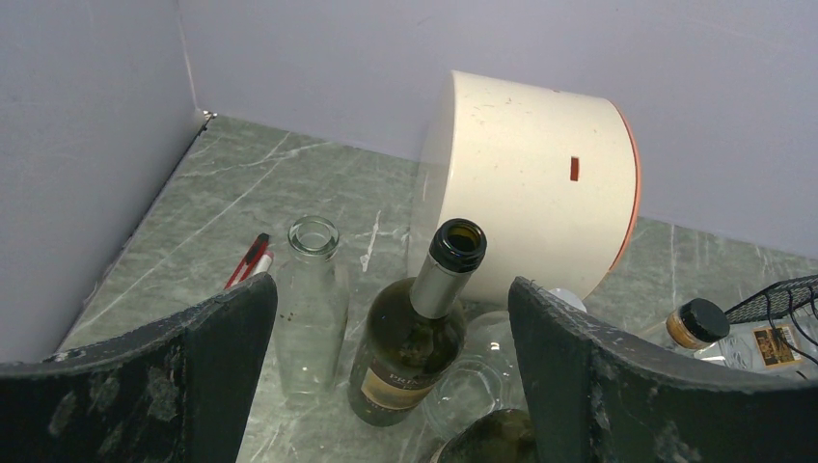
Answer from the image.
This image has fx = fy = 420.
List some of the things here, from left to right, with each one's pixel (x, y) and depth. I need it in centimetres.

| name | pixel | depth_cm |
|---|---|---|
| clear glass bottle | [311, 323] | 29.1 |
| green wine bottle | [415, 327] | 27.8 |
| clear bottle black cap | [459, 245] | 22.5 |
| clear glass bottle | [485, 378] | 43.9 |
| white cylindrical container | [551, 178] | 35.1 |
| clear glass bottle | [695, 326] | 26.9 |
| clear bottle black cap | [705, 320] | 26.8 |
| clear glass bottle | [751, 346] | 48.2 |
| black wire basket | [778, 300] | 47.9 |

